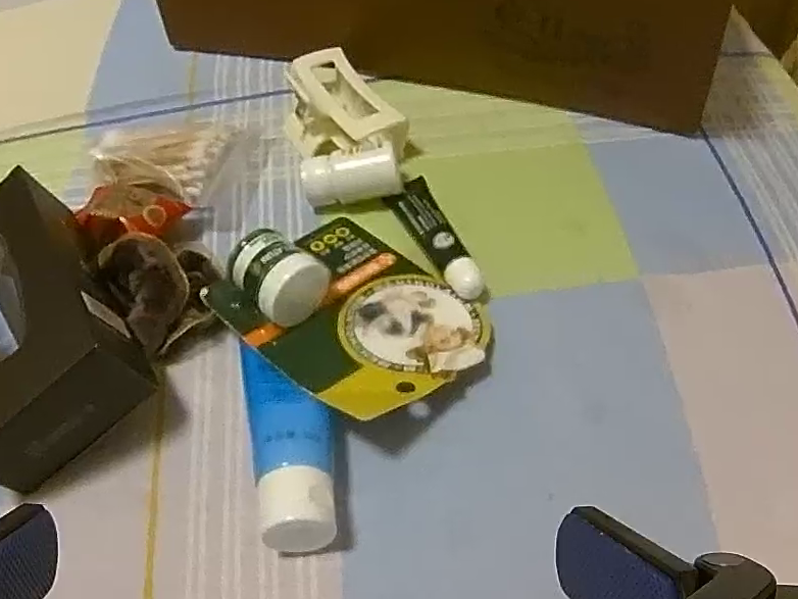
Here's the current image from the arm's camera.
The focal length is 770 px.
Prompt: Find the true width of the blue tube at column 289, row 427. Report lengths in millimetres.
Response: 30 mm

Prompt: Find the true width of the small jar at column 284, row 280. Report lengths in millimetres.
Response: 30 mm

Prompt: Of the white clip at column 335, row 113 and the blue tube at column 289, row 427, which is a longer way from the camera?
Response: The white clip

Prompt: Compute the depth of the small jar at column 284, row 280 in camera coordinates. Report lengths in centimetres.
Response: 31.1 cm

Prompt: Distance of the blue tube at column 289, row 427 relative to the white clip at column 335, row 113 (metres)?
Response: 0.184 m

